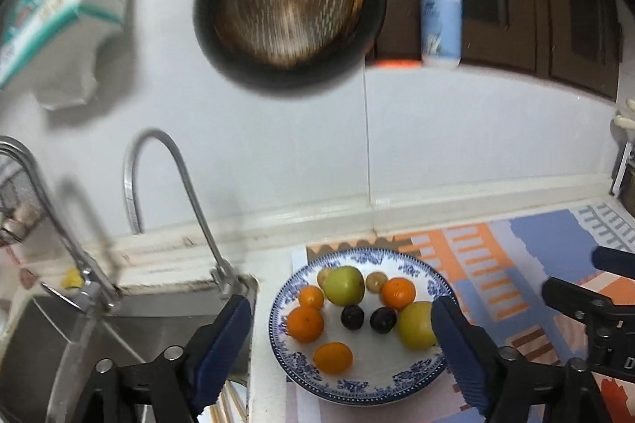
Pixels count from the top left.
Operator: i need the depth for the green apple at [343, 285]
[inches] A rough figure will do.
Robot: about 11 in
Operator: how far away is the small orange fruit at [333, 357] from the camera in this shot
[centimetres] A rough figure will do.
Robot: about 24 cm
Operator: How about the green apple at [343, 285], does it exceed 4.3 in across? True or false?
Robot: false
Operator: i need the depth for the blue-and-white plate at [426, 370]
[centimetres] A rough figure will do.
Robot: about 23 cm
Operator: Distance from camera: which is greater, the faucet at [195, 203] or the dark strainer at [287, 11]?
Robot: the faucet
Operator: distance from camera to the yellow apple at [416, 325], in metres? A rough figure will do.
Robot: about 0.24 m
